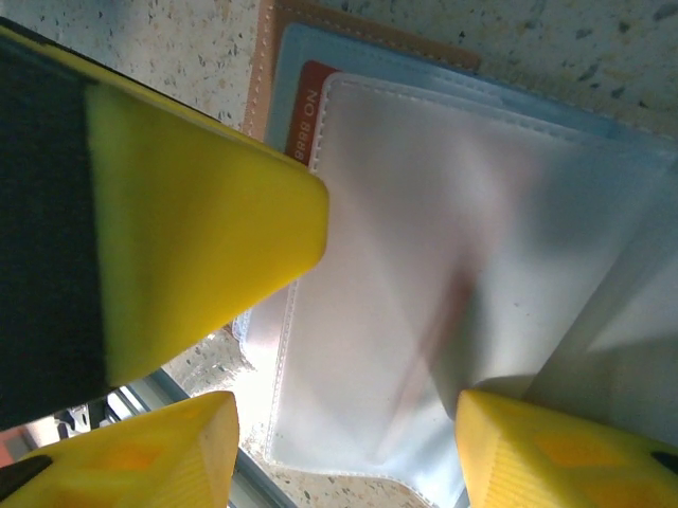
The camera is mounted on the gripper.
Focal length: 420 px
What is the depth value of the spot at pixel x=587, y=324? 0.076 meters
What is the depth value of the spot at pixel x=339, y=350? 0.111 meters
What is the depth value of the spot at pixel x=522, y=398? 0.088 meters
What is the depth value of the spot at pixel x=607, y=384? 0.076 meters
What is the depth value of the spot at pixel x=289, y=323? 0.116 meters
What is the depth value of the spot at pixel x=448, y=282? 0.090 meters
